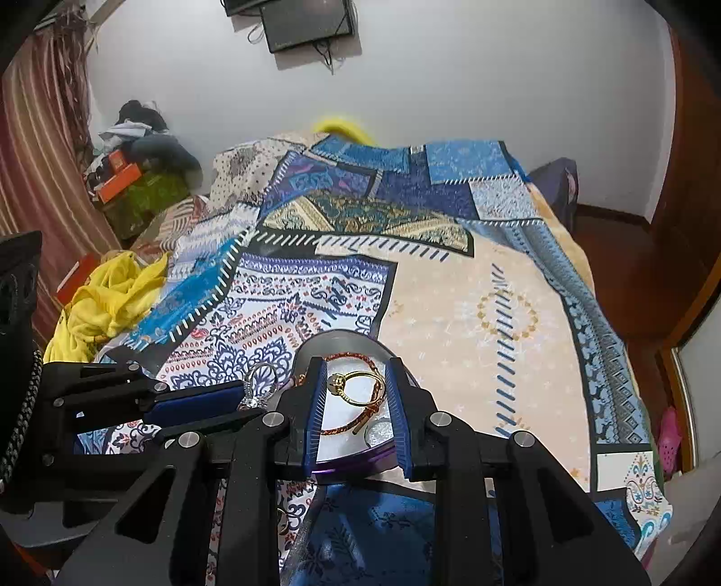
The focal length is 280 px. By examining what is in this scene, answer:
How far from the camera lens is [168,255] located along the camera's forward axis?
631mm

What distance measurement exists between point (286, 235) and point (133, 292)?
405 millimetres

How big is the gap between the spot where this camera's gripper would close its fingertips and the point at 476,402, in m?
0.091

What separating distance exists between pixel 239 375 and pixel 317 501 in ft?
0.390

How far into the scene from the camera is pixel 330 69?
0.975 meters

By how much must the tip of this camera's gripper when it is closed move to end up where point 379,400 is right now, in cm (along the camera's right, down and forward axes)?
(1.5, 2.4, 2.9)

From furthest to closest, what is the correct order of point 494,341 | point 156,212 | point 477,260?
point 156,212 > point 477,260 > point 494,341

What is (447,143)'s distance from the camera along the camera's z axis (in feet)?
1.990

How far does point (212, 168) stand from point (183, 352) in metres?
1.664

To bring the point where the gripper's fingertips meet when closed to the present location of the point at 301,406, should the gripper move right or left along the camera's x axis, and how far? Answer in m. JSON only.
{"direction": "left", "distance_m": 0.018}

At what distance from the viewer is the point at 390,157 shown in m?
0.686

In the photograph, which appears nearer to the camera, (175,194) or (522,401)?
(522,401)

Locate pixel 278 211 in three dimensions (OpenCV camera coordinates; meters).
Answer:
(-0.089, -0.106, 0.320)

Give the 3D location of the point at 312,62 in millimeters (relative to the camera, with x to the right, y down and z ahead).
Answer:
(-183, -1111, 950)

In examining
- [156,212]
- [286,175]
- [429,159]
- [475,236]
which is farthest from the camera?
[156,212]

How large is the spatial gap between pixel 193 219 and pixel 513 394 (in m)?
1.083

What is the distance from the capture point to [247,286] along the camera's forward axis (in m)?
0.280

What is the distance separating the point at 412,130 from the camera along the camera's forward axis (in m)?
1.150

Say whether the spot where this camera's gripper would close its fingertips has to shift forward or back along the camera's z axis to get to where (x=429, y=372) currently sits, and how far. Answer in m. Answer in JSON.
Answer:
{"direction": "forward", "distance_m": 0.056}

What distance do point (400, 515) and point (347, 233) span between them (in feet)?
0.842

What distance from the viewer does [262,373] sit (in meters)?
0.210

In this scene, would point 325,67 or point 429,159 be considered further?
point 325,67

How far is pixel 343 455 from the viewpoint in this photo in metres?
0.127

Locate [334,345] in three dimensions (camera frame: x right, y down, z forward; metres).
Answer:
(-0.012, 0.033, 0.191)

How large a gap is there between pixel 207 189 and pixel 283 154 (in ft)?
4.414

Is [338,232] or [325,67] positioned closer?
[338,232]

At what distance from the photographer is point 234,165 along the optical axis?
558mm
